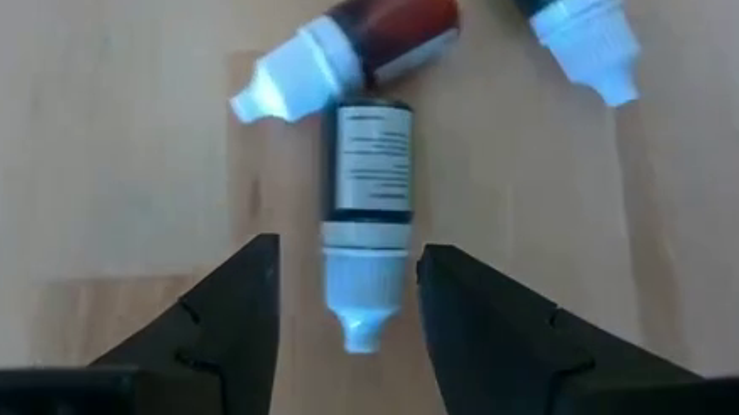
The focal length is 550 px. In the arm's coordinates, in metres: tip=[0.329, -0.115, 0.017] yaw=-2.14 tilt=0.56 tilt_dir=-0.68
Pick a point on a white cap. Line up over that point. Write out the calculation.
White cap: at (582, 31)
Going straight down, the gripper lands at: (355, 260)
Gap right in the image ≈ 0.044 m
Gap up in the image ≈ 0.044 m
Image right, in the arm's axes = (cos(yaw), sin(yaw)) = (cos(-2.14), sin(-2.14)) = (-0.539, -0.842)
Image up, in the arm's axes = (-sin(yaw), cos(yaw)) = (0.842, -0.539)
Move = gap right × image right + gap up × image up = 0.044 × (-0.539, -0.842) + 0.044 × (0.842, -0.539) = (0.013, -0.061) m
Target = tip + move = (0.329, -0.115) + (0.013, -0.061) = (0.342, -0.176) m
Length of the move = √(0.013² + (-0.061)²) = 0.062 m
Already lined up (within 0.02 m)? 0.062 ≥ 0.02, so no
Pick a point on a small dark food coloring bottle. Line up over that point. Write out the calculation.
Small dark food coloring bottle: at (365, 123)
Going straight down, the gripper lands at: (355, 260)
Gap right in the image ≈ 0.001 m
Gap up in the image ≈ 0.024 m
Image right, in the arm's axes = (cos(yaw), sin(yaw)) = (cos(-2.14), sin(-2.14)) = (-0.539, -0.842)
Image up, in the arm's axes = (-sin(yaw), cos(yaw)) = (0.842, -0.539)
Move = gap right × image right + gap up × image up = 0.001 × (-0.539, -0.842) + 0.024 × (0.842, -0.539) = (0.020, -0.014) m
Target = tip + move = (0.329, -0.115) + (0.020, -0.014) = (0.349, -0.129) m
Length of the move = √(0.020² + (-0.014)²) = 0.024 m
Already lined up (within 0.02 m)? 0.024 ≥ 0.02, so no
